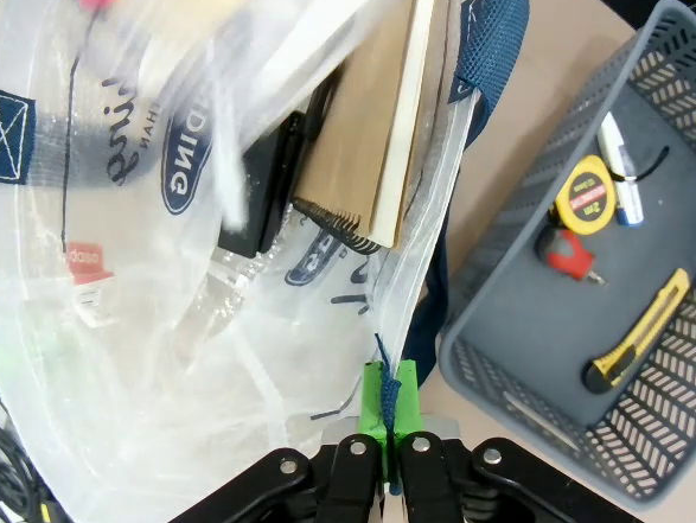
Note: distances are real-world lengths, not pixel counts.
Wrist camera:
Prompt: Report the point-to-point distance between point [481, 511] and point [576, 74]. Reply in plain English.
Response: Roughly 36.1 cm in a straight line.

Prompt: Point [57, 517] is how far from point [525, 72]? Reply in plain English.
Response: Somewhere around 98.9 cm.

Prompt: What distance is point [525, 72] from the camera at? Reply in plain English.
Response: Close to 32.6 cm.

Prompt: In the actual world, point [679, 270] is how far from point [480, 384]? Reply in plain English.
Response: 23.2 cm

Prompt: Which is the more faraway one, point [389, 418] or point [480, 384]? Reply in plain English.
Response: Point [480, 384], by depth.

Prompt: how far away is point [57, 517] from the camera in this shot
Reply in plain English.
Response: Estimated at 58.2 cm.

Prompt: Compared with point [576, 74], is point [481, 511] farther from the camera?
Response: no

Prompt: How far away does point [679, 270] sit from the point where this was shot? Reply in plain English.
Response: 30.8 cm.

